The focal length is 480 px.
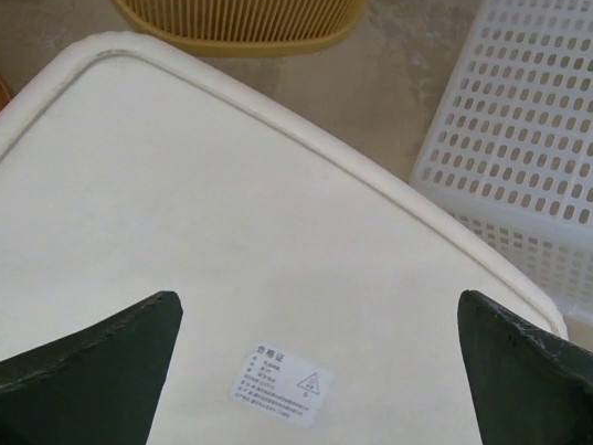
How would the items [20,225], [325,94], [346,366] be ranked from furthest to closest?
[325,94] → [346,366] → [20,225]

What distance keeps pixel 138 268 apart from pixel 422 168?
0.729 feet

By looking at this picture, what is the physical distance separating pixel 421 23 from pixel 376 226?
319mm

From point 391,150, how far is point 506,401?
38.8 cm

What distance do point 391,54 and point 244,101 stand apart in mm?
282

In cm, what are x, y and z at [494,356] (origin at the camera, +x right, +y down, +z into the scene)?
(4.8, 3.2, 11.0)

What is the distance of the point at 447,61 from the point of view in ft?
1.596

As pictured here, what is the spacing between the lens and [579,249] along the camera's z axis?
30.2cm

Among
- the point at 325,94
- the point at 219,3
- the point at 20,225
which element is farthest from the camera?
the point at 325,94

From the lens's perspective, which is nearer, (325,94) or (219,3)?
(219,3)

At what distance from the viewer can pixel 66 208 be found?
0.230 meters

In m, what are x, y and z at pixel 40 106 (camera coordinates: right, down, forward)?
(-0.115, -0.052, 0.226)

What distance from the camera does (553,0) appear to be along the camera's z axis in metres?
0.348

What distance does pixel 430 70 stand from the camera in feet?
1.581

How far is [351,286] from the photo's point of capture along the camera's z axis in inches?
10.01

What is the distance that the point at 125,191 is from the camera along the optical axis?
23.5 centimetres

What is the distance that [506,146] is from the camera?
333 millimetres

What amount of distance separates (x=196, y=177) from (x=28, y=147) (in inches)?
2.92

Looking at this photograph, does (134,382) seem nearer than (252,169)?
Yes

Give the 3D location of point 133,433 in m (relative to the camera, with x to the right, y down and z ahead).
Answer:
(-0.039, 0.051, 0.118)

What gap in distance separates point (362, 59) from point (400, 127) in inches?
3.04

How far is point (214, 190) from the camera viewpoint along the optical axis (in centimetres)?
24.3

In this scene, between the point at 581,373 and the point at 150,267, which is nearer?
the point at 581,373
